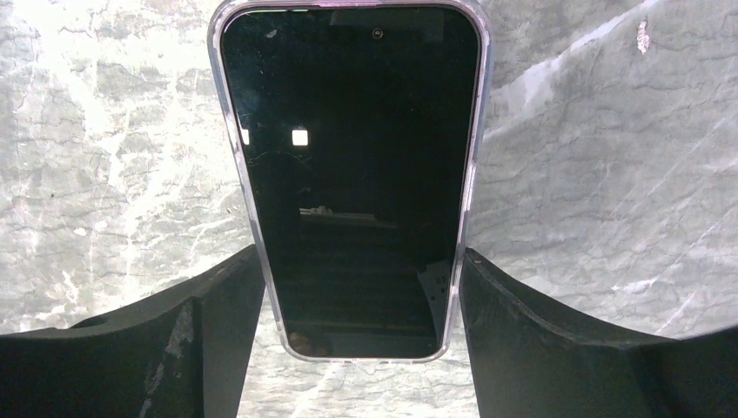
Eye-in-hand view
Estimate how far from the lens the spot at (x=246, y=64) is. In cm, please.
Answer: about 10.1 cm
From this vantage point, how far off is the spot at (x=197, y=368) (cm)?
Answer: about 9.1 cm
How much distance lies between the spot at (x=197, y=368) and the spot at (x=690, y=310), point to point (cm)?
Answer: about 19.9 cm
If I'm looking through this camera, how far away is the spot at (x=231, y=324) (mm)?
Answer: about 112 mm
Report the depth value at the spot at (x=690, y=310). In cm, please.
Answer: about 16.6 cm
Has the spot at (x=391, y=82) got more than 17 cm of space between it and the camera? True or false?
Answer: false
